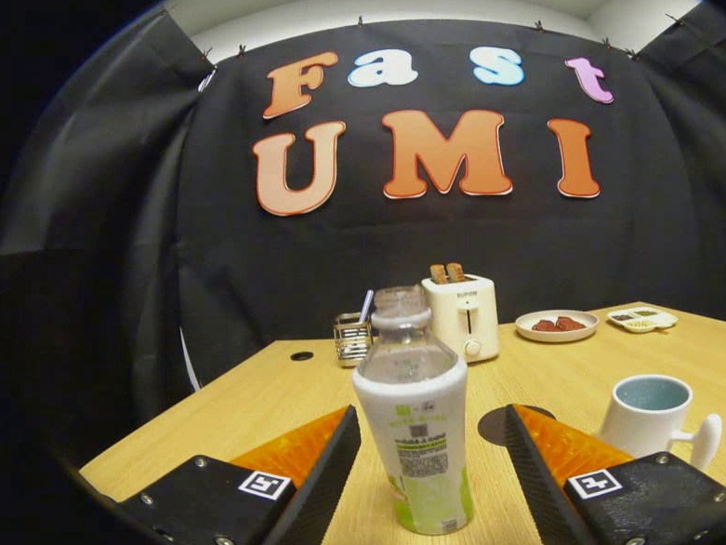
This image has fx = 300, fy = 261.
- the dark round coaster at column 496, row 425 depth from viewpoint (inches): 11.0
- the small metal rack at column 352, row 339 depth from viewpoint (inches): 22.4
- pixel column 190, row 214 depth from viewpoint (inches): 35.0
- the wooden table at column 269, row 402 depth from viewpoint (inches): 16.8
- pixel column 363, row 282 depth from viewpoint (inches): 31.1
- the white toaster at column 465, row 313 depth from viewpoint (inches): 18.2
